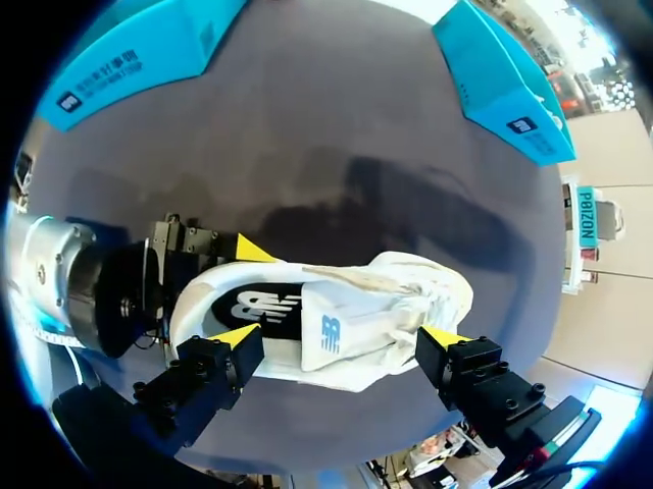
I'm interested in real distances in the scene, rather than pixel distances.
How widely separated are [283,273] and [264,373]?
0.074 metres

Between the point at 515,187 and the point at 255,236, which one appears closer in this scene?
the point at 255,236

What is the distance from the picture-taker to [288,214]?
20.8 centimetres

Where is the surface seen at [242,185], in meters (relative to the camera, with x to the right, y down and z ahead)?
(-0.099, -0.065, 0.193)

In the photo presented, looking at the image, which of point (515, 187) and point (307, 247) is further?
point (515, 187)

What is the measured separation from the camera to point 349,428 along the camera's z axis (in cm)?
24.2

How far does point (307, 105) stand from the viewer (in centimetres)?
20.5

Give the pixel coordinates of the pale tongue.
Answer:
[341, 321]

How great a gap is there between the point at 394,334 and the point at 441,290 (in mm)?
50

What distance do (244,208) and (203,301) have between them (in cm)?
12.1

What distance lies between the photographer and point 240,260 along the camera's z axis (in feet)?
0.509

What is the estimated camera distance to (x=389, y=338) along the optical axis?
151 millimetres

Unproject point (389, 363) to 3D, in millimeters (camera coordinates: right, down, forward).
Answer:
(35, 82, 138)

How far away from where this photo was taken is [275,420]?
0.211m

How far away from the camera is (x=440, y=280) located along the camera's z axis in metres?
0.190

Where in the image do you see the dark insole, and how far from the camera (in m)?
[254,307], 0.164 m

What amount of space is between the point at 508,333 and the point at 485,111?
0.449 m

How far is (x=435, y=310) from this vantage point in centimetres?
15.3

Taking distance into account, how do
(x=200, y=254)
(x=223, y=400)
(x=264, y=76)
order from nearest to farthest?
(x=223, y=400)
(x=200, y=254)
(x=264, y=76)
